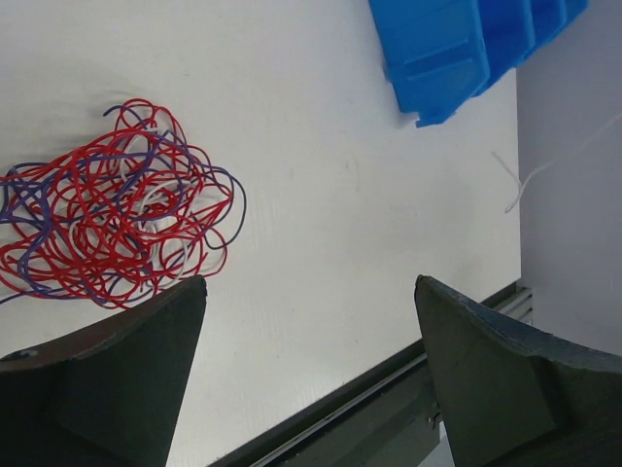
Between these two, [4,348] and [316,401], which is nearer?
[4,348]

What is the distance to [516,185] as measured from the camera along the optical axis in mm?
736

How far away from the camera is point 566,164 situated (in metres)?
0.731

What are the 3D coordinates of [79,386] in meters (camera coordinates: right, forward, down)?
(-0.043, 0.070, 0.027)

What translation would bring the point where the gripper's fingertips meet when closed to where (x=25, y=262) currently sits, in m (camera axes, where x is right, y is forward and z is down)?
(-0.147, 0.045, -0.005)

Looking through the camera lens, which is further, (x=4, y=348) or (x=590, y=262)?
(x=590, y=262)

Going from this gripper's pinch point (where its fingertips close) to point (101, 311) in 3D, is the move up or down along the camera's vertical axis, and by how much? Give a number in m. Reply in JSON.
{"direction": "down", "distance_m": 0.030}

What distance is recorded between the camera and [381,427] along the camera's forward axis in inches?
17.94

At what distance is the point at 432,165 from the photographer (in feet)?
1.714

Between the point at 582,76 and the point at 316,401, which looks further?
the point at 582,76

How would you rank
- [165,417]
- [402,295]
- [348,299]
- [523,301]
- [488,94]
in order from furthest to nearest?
[523,301], [488,94], [402,295], [348,299], [165,417]

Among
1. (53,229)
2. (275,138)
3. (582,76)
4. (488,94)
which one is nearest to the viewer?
(53,229)

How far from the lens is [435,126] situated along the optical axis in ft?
1.722

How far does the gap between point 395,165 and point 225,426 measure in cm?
33.4

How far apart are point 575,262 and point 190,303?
0.831m

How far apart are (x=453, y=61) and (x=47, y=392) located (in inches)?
16.74

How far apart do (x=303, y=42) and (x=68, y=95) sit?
214 millimetres

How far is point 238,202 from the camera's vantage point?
31.5cm

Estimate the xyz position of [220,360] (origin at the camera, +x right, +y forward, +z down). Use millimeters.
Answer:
(-76, 309, 98)

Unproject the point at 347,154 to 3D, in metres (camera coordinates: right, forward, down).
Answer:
(0.036, 0.403, -0.090)

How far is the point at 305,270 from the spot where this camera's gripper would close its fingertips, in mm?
220

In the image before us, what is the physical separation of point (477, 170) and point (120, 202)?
21.63 inches

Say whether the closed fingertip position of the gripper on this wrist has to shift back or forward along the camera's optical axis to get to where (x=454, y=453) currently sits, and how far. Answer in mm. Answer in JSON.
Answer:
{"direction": "back", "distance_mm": 40}

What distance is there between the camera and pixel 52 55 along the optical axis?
0.225 metres

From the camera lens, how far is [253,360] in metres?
0.330

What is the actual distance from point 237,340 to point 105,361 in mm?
248

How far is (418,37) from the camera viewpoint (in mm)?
401
